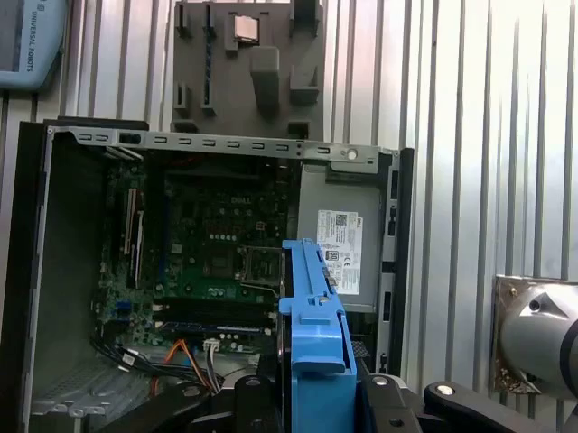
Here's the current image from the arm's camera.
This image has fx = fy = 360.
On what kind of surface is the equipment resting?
The equipment rests on a silver metal surface with parallel grooves.
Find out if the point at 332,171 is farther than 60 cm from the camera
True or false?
False.
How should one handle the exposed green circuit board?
Gently, by its edges, avoiding static.
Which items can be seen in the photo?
An open computer case with a circuit board and cables, a dark grey holder with parts on it, a blue gripper part, a rounded metallic fixture and part of a Universal Robots device are in view.
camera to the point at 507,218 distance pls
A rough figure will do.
50 cm.
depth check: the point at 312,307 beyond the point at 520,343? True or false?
False.
